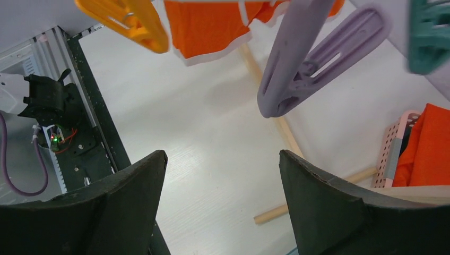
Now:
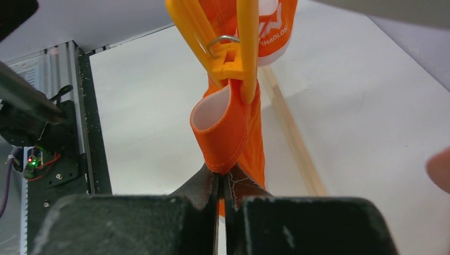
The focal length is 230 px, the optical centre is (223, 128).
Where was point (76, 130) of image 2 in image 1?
[84, 108]
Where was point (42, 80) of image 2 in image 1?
[41, 67]
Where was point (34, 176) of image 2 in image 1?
[59, 149]
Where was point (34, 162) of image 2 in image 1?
[55, 139]
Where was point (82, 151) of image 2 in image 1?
[94, 125]
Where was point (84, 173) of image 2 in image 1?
[100, 142]
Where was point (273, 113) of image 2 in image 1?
[247, 73]
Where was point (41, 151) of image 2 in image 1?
[60, 129]
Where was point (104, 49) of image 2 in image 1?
[89, 31]
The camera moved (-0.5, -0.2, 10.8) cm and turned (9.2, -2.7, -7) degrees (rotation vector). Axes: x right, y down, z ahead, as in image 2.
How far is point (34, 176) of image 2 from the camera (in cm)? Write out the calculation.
Same point in image 1: (59, 149)
Lens distortion: small
With the camera's turn undone = (59, 149) rotated by (-9.2, 2.7, 7) degrees = (68, 166)
Shift in x = 68 − 34 = 34 px
Pixels from centre = 68 − 223 = -155 px
Depth = (focal length × move right − pixels from centre × move ahead) ÷ shift = (230 × (-0.5) − (-155) × 10.8) ÷ 34 = (-115 − (-1674)) ÷ 34 = 1559 ÷ 34 = 45.9 cm
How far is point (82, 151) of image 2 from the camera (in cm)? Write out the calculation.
Same point in image 1: (94, 125)
Lens distortion: small
With the camera's turn undone = (94, 125) rotated by (-9.2, 2.7, 7) degrees = (106, 147)
Shift in x = 106 − 82 = 24 px
Pixels from centre = 106 − 223 = -117 px
Depth = (focal length × move right − pixels from centre × move ahead) ÷ shift = (230 × (-0.5) − (-117) × 10.8) ÷ 24 = (-115 − (-1263.6)) ÷ 24 = 1148.6 ÷ 24 = 47.9 cm
